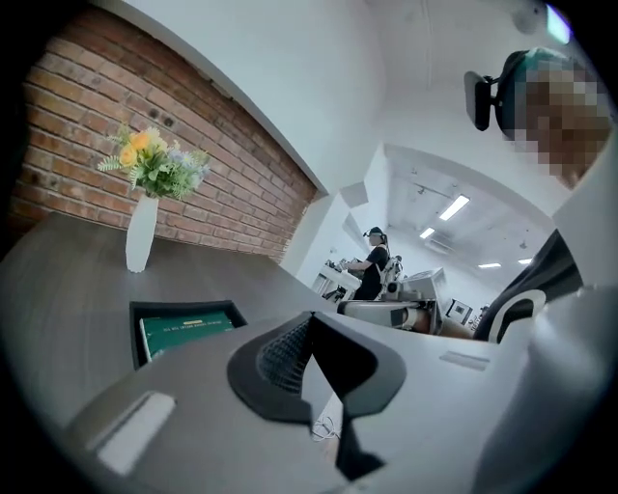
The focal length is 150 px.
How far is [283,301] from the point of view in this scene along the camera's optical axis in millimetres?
584

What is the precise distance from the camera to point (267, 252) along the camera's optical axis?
1.065 meters

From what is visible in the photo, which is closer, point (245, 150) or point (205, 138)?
point (205, 138)

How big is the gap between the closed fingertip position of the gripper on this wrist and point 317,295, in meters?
0.755

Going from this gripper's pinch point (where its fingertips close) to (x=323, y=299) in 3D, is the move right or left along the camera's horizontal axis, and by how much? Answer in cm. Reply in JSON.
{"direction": "right", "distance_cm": 6.9}

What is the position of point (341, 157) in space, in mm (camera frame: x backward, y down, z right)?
(-1001, -670, 233)

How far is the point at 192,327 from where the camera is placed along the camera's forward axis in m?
0.185

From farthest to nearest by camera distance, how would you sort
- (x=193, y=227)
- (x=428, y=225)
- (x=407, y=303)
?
(x=428, y=225)
(x=193, y=227)
(x=407, y=303)

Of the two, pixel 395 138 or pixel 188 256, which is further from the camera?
pixel 395 138

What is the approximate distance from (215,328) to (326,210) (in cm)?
104.5

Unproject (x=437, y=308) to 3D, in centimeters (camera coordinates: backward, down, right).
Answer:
(-14.6, 8.3, 16.6)

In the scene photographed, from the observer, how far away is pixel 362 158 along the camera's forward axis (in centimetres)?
103.1

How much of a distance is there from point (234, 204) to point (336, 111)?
86.6 cm

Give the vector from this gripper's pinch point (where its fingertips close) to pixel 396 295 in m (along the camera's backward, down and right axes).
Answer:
(-0.101, 0.029, 0.132)

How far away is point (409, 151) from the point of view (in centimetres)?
100.5

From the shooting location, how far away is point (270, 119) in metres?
0.494

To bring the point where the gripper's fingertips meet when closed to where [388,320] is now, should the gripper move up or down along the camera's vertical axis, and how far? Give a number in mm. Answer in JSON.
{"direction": "down", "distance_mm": 37}

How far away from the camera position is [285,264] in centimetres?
122.4

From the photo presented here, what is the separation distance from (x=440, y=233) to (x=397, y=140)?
4.633 m

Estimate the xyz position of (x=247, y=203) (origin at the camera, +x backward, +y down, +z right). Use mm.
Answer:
(-755, -235, -351)

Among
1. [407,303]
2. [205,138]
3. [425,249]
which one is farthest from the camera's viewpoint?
[425,249]

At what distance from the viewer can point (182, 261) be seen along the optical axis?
17.07 inches

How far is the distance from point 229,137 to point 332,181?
77.3cm

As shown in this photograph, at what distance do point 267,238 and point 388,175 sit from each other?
265.4 centimetres

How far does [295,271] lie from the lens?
1.178 meters

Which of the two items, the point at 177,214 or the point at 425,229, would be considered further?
the point at 425,229

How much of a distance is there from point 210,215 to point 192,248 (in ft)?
0.578
